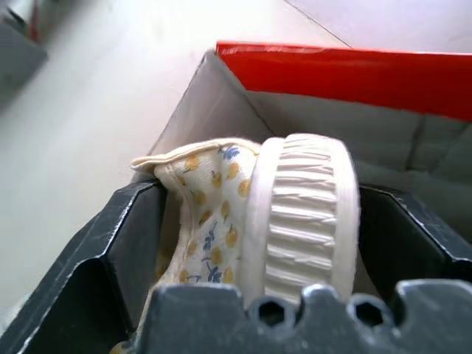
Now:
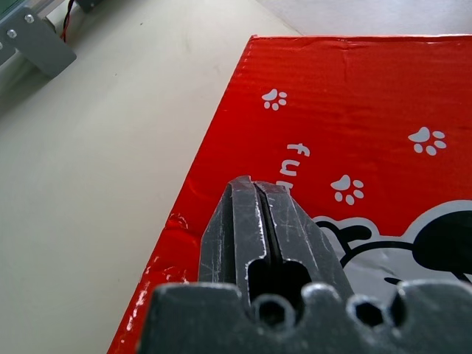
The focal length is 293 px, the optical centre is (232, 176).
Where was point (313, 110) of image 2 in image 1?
hidden
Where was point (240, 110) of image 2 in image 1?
hidden
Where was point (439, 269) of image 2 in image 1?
out of view
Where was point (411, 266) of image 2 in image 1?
out of view
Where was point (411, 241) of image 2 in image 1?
out of view
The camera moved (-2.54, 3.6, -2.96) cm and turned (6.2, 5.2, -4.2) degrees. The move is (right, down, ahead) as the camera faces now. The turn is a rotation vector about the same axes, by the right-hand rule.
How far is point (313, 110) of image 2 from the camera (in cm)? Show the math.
Same point in image 1: hidden, so can't triangulate
Depth by eye ≈ 13.3 cm
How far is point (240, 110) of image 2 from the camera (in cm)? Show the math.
Same point in image 1: hidden, so can't triangulate
Depth by eye ≈ 15.0 cm
